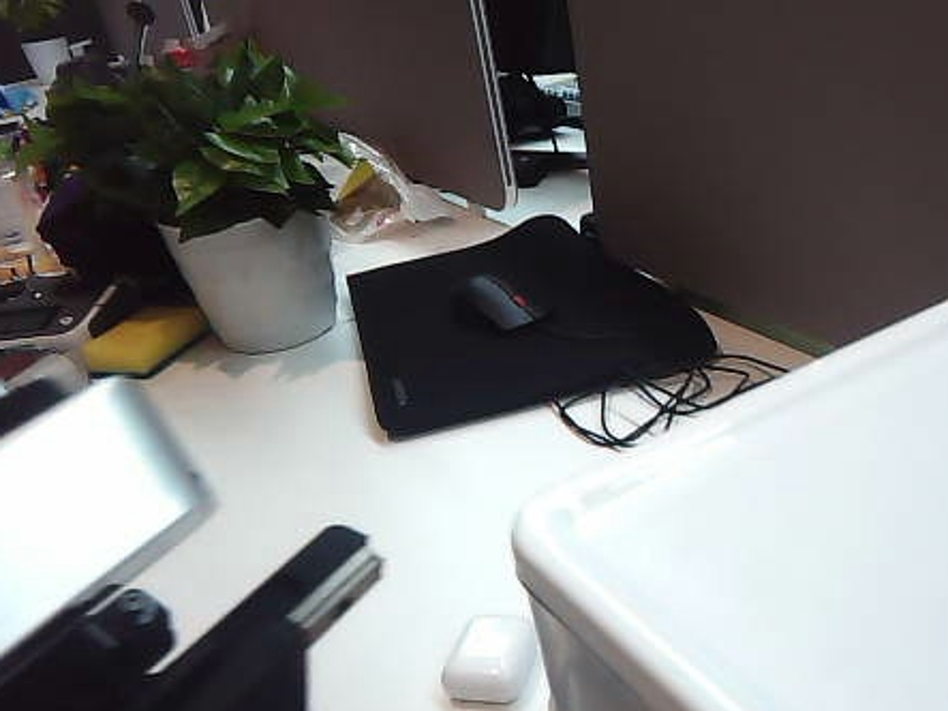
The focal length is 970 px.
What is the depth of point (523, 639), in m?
0.529
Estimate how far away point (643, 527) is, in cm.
19.9
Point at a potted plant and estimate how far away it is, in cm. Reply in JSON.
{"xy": [210, 153], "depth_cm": 80.3}
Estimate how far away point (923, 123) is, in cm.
61.3
